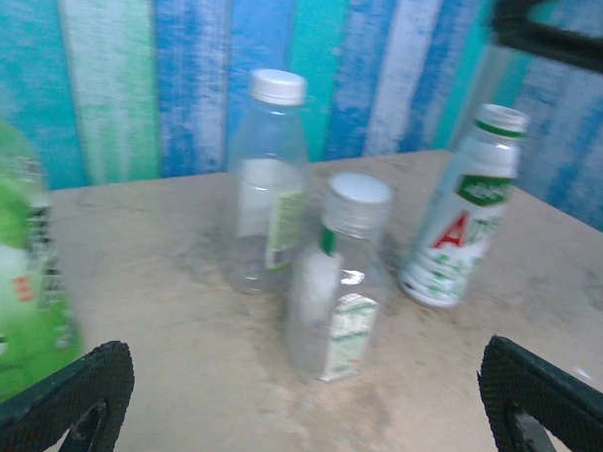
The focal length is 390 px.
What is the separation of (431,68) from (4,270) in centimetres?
73.5

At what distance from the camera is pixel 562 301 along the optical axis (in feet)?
1.447

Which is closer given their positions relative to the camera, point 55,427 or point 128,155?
point 55,427

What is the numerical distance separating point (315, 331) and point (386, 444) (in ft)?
0.310

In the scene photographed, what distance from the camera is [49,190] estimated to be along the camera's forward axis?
0.490 meters

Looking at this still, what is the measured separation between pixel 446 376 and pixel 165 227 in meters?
0.332

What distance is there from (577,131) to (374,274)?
0.639 metres

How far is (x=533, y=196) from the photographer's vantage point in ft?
2.281

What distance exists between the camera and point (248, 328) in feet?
1.114

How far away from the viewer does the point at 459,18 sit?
69.5cm

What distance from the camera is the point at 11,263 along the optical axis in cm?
19.8

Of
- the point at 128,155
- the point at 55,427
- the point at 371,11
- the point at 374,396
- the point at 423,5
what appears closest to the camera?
the point at 55,427

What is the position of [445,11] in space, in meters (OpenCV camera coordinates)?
(0.254, -0.379, 0.672)

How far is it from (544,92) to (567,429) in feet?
2.694

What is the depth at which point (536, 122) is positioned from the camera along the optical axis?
73.5 cm

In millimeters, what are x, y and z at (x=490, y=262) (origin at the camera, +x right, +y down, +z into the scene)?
(241, 47, 488)

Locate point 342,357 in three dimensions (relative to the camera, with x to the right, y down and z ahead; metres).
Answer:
(0.030, 0.098, 0.286)

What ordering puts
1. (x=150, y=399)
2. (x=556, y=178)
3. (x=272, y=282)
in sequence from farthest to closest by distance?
(x=556, y=178) > (x=272, y=282) > (x=150, y=399)

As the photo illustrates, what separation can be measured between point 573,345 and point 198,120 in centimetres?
52.7

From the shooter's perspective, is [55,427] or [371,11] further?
[371,11]

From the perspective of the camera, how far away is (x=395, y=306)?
1.288ft

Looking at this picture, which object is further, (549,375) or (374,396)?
(374,396)

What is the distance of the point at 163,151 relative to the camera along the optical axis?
54.2 centimetres
